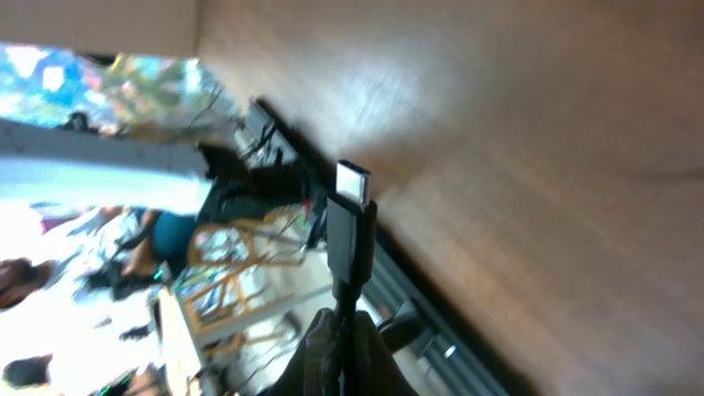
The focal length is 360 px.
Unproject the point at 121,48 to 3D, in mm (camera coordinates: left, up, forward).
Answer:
(464, 302, 722)

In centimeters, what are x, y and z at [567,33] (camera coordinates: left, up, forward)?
(-14.7, 11.1, 23.9)

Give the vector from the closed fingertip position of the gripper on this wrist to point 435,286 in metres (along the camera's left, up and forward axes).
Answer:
(-0.089, -0.057, 0.273)

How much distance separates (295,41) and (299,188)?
21.1cm

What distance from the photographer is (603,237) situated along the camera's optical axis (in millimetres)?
242

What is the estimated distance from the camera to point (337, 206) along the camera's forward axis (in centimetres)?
9.6

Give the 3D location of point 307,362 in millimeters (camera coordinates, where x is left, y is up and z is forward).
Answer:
(8, -30, 64)

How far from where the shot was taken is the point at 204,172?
37.6 cm

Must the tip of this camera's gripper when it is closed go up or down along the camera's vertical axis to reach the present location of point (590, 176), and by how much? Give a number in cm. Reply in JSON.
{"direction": "up", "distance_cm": 4.9}

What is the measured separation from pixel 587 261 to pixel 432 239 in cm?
13.8

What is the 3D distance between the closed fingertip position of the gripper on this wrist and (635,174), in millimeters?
226

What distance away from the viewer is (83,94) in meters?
2.043

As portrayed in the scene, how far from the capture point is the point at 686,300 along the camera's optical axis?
0.699 ft

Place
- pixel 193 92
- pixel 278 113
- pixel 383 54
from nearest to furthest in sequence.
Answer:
pixel 383 54 → pixel 278 113 → pixel 193 92

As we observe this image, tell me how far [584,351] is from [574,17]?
0.778ft

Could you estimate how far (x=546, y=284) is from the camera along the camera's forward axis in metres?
0.277

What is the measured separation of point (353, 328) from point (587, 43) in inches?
9.84

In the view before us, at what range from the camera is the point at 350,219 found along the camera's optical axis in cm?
9.1

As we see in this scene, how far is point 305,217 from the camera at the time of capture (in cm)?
47.1

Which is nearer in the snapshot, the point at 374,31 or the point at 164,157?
the point at 164,157

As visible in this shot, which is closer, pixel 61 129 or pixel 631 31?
pixel 631 31

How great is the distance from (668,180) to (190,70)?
100.59 inches

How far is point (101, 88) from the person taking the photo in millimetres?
2084

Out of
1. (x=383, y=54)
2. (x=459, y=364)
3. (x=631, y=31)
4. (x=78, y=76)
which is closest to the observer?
(x=631, y=31)

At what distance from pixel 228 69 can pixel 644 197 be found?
0.687 meters

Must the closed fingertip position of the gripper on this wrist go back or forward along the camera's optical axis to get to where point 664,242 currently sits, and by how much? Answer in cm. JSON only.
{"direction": "forward", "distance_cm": 12.2}
